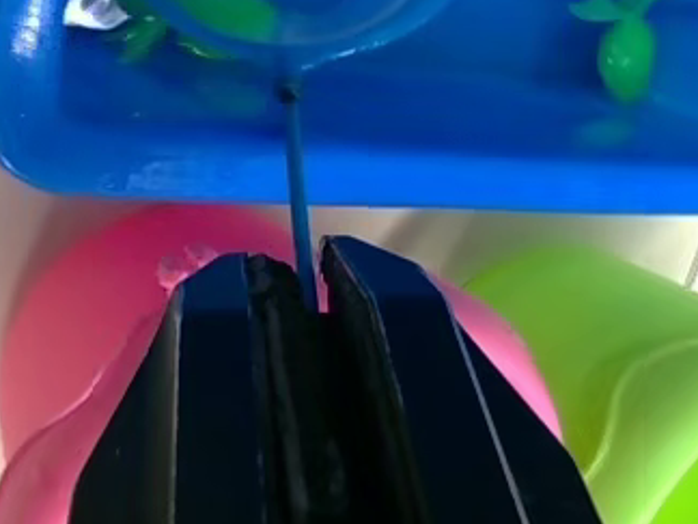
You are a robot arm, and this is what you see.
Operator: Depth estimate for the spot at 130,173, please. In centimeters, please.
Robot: It's about 12.7 cm away.
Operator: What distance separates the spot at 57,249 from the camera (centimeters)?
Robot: Roughly 18.5 cm from the viewpoint.
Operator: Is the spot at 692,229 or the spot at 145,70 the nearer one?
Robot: The spot at 145,70 is in front.
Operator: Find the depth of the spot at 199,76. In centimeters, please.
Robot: Estimated at 15.8 cm.
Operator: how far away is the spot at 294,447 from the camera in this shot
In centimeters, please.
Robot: It's 6.6 cm away.
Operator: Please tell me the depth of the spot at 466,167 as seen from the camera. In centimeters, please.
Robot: 15.7 cm from the camera.
